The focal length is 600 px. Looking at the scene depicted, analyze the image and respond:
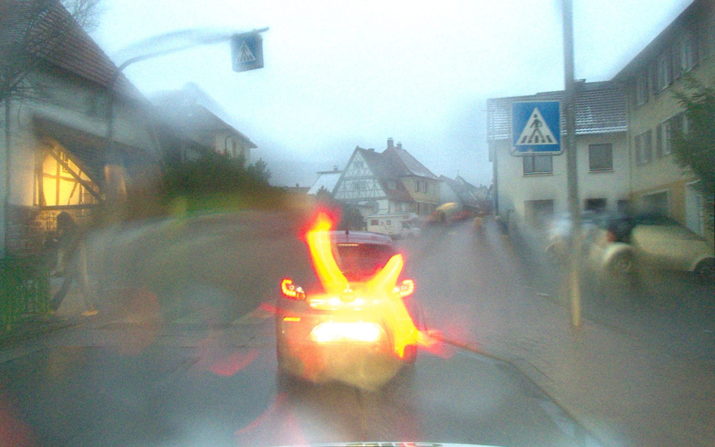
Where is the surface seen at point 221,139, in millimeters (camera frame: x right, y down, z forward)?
(-12285, -6618, 52034)

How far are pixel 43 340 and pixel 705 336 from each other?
8.74 m

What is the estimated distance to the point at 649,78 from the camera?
24547 millimetres

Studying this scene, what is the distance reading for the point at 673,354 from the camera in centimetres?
678

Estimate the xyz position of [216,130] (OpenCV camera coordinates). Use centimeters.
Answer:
(-1267, -730, 5191)

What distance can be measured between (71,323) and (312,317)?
574cm

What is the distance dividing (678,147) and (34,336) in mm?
11838

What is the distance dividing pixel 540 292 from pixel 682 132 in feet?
13.9

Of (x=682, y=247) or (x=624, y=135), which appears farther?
(x=624, y=135)

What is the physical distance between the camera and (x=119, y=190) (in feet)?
56.4

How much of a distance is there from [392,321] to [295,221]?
85.4 ft

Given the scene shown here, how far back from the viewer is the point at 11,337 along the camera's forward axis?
26.3 ft

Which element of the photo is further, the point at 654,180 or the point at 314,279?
the point at 654,180

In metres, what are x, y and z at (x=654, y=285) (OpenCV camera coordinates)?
(6.41, 1.38, 13.25)

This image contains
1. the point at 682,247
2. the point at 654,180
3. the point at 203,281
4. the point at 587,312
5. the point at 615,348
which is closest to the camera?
the point at 615,348

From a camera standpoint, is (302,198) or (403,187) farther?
(403,187)

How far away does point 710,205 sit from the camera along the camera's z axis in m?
11.5

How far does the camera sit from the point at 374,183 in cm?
7353

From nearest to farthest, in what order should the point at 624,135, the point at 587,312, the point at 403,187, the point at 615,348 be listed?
the point at 615,348 < the point at 587,312 < the point at 624,135 < the point at 403,187

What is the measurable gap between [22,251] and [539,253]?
57.2 ft

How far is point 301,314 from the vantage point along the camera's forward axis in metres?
6.18

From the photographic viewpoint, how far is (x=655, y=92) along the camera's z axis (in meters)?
23.5

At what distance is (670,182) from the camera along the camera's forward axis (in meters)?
22.4
